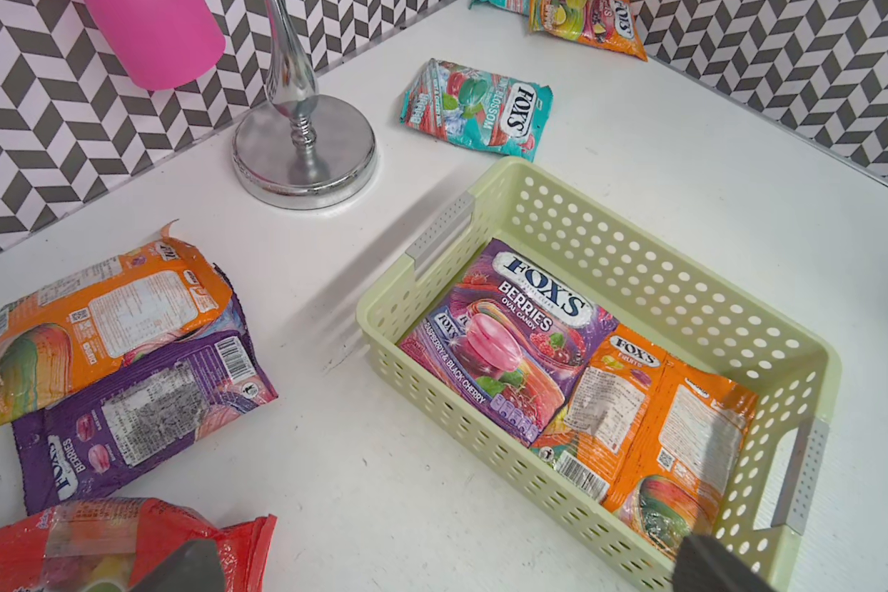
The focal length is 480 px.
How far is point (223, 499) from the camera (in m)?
0.336
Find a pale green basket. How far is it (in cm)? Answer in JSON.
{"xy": [652, 286], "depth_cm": 40.2}
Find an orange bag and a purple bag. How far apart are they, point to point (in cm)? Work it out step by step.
Orange bag: at (86, 325), depth ~ 34.6 cm
Purple bag: at (101, 438), depth ~ 33.2 cm
Difference across the image ~ 7.4 cm
Depth difference = 34.6 - 33.2 = 1.4 cm
Total distance = sqrt(difference across the image**2 + depth difference**2) = sqrt(7.4**2 + 1.4**2) = 7.5 cm
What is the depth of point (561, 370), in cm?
38.2
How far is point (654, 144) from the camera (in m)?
0.568
